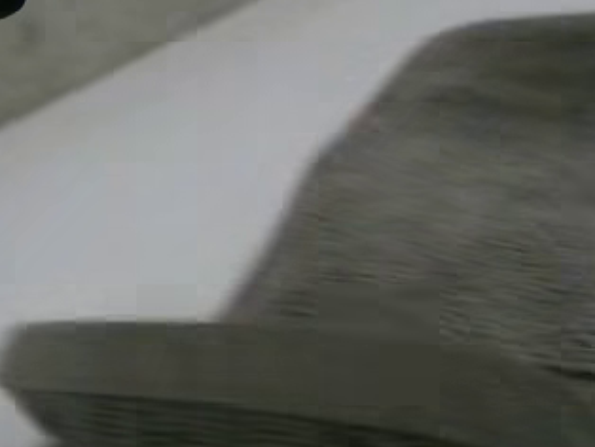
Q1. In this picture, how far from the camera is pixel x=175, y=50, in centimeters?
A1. 74.8 cm

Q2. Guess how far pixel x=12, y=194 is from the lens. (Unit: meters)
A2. 0.504 m

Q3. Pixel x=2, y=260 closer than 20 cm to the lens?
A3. nope

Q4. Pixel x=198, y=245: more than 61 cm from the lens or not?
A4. nope

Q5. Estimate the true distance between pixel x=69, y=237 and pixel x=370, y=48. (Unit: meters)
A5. 0.263 m

